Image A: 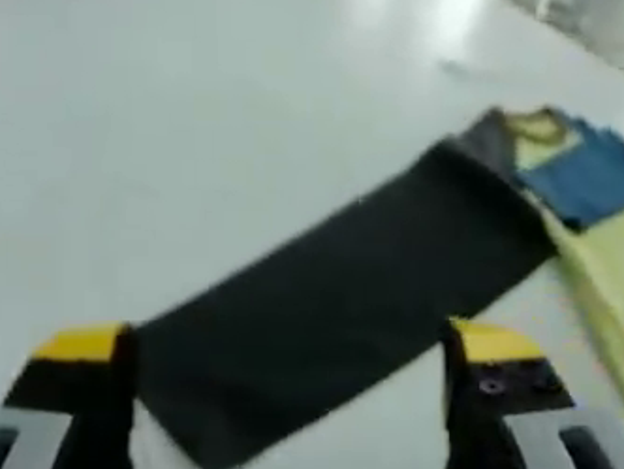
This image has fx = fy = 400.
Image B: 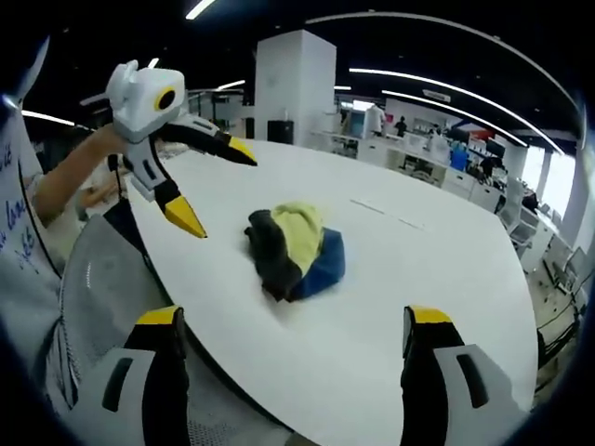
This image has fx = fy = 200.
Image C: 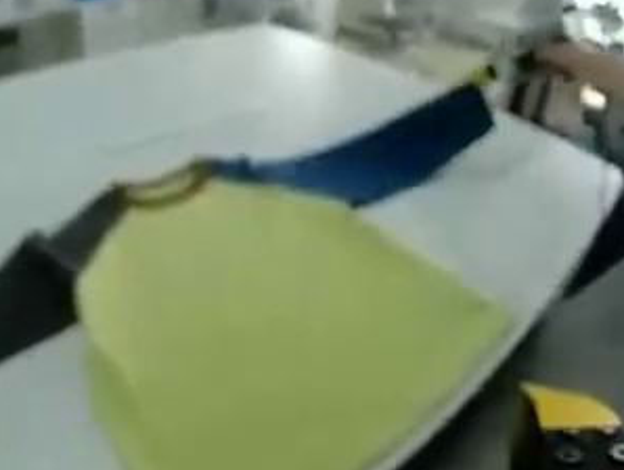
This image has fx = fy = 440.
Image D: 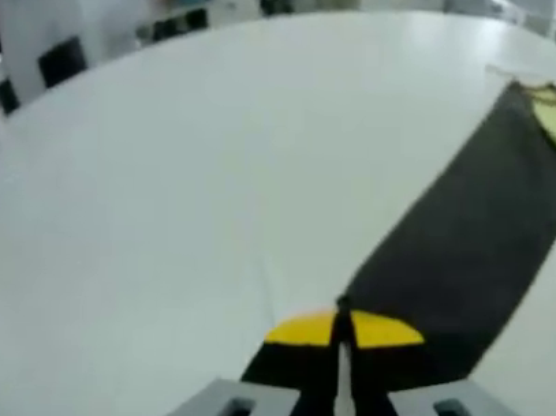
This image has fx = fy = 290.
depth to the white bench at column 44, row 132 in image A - 277mm
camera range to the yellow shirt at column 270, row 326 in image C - 397mm
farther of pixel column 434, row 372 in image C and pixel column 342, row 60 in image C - pixel column 342, row 60 in image C
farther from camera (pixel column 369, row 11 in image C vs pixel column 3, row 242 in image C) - pixel column 369, row 11 in image C
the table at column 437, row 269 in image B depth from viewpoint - 354mm
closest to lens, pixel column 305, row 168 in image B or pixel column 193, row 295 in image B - pixel column 193, row 295 in image B
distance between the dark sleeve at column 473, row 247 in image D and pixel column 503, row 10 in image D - 3090mm
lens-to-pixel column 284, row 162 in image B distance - 1008mm
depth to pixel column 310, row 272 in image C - 460mm
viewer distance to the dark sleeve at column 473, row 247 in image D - 160mm
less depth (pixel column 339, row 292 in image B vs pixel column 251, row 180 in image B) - pixel column 339, row 292 in image B
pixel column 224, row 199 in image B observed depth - 602mm
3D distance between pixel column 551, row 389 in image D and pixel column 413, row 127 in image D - 267mm
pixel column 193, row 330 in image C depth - 382mm
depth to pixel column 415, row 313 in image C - 425mm
